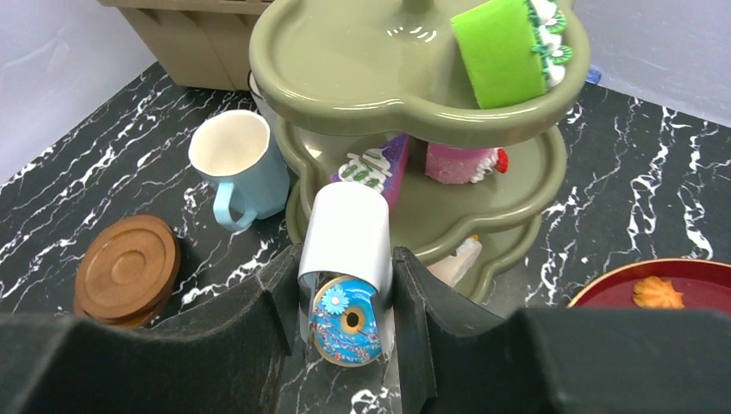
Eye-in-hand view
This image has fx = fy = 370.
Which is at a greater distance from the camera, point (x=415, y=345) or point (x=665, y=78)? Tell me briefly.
Point (x=665, y=78) lies farther out.

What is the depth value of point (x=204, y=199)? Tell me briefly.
Estimated at 18.6 inches.

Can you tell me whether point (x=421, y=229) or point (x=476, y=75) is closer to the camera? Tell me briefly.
Point (x=476, y=75) is the nearer one.

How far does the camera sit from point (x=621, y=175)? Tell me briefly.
About 17.1 inches.

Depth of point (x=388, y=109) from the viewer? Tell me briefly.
Roughly 7.0 inches from the viewpoint.

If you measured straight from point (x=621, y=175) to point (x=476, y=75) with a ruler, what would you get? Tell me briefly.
About 14.6 inches, straight-line.

